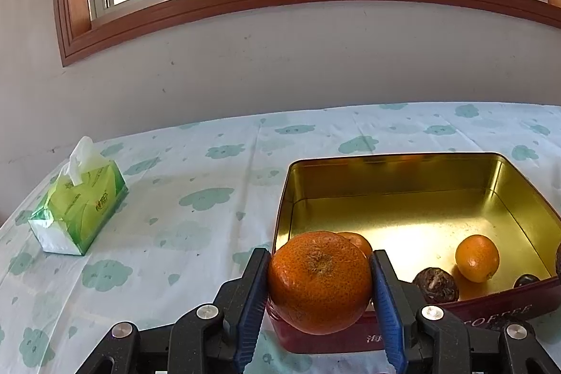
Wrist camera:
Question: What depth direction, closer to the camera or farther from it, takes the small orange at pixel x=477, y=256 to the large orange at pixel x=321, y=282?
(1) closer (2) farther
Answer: (1)

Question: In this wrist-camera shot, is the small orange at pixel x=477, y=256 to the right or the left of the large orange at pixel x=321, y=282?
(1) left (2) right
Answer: (2)

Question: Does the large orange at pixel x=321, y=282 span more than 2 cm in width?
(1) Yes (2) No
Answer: (1)

